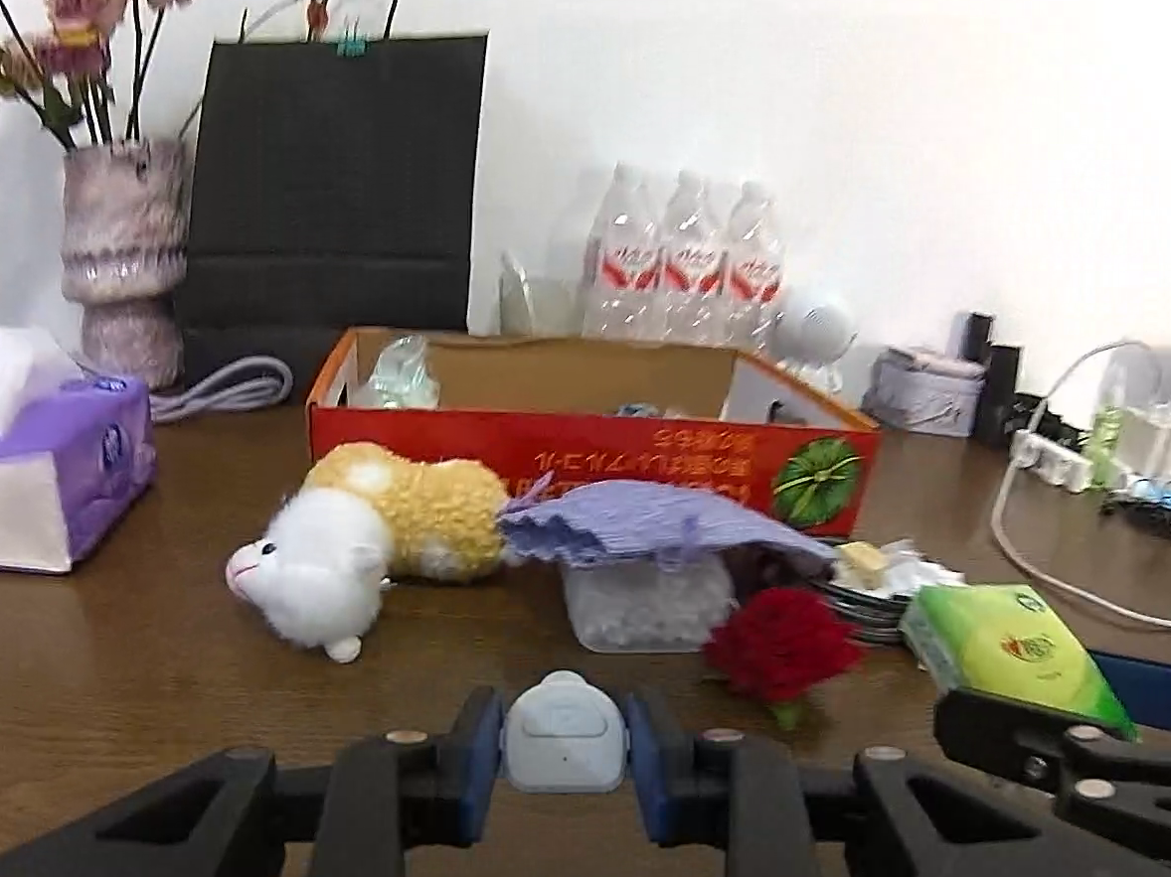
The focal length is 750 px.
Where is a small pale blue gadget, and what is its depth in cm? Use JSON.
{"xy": [565, 731], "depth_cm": 12.6}
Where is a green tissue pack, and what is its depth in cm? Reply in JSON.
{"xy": [1018, 649], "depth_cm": 17.1}
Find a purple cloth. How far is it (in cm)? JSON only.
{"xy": [651, 524], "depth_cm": 27.9}
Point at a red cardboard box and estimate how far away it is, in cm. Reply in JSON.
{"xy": [590, 454], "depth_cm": 38.8}
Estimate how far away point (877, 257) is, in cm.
72.1
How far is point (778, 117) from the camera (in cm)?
65.3
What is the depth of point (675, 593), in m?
0.301
